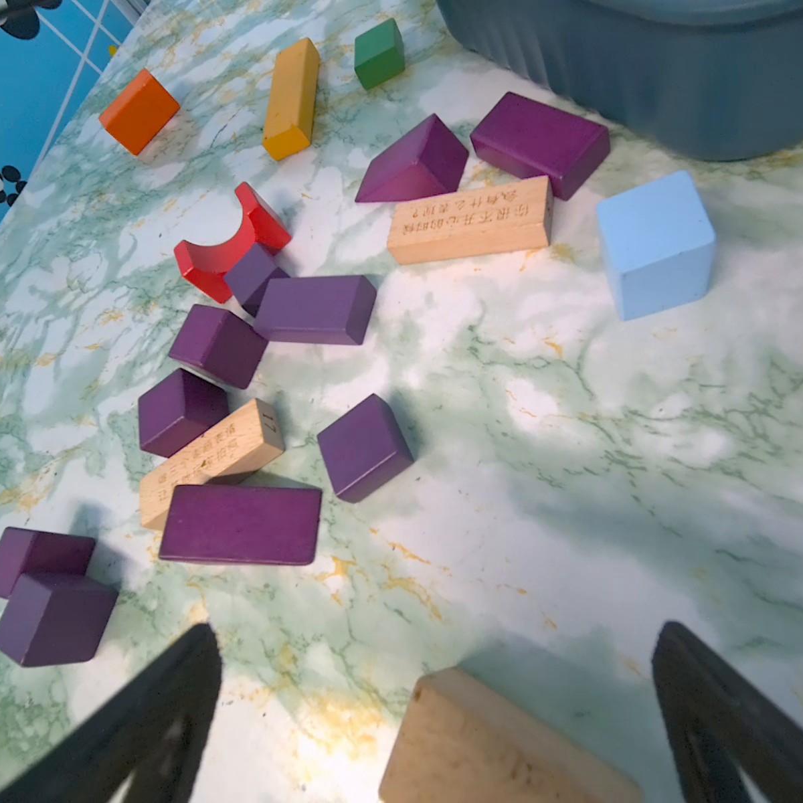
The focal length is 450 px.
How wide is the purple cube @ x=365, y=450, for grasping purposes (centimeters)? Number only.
3.4
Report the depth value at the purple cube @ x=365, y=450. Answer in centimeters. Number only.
17.7
